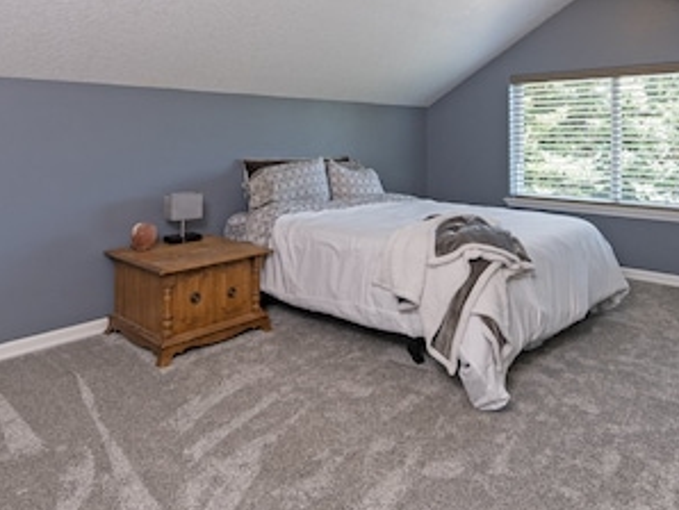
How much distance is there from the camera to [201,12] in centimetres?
325

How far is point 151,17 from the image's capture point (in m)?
3.14

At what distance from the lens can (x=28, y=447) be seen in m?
2.63

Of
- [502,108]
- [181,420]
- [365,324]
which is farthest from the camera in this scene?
[502,108]

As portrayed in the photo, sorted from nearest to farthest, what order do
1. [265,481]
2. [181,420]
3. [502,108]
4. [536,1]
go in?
[265,481] < [181,420] < [536,1] < [502,108]

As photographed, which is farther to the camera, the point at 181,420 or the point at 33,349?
the point at 33,349

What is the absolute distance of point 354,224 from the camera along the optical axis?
3821 millimetres

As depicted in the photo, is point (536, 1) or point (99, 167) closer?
point (99, 167)

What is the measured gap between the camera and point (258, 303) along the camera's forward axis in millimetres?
3955

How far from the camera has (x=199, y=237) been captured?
164 inches

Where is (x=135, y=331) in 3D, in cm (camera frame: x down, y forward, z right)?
(41, 370, -124)

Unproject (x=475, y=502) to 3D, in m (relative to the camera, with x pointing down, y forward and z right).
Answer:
(0.84, 2.24, 0.49)

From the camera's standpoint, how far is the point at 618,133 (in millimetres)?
4902

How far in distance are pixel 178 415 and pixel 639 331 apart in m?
2.86

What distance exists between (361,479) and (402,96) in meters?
4.19

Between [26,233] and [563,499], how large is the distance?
317 centimetres

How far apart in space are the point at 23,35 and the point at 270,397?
2310 mm

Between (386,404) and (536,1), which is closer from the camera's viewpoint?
(386,404)

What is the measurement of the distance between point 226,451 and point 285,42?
267cm

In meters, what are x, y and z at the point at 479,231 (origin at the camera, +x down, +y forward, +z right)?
(-0.16, 3.18, 0.78)

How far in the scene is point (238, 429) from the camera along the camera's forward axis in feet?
8.99

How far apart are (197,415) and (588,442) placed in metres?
1.74

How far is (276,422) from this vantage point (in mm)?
2787
